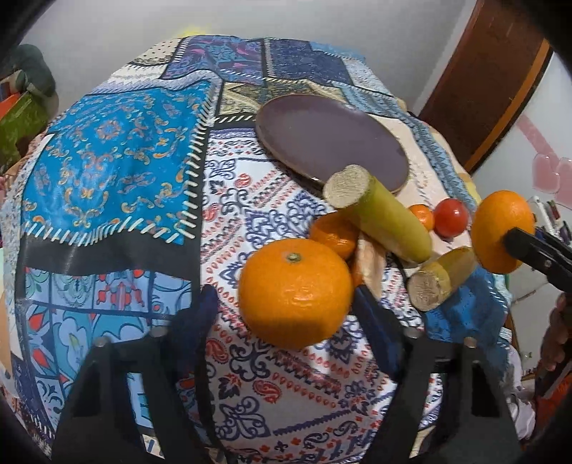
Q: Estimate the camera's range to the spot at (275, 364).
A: 116 millimetres
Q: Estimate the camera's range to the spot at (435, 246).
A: 203 millimetres
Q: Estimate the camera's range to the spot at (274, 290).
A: 99 millimetres
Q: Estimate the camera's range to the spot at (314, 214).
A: 188 millimetres
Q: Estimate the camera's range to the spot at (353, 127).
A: 276 millimetres
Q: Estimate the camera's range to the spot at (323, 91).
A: 357 millimetres
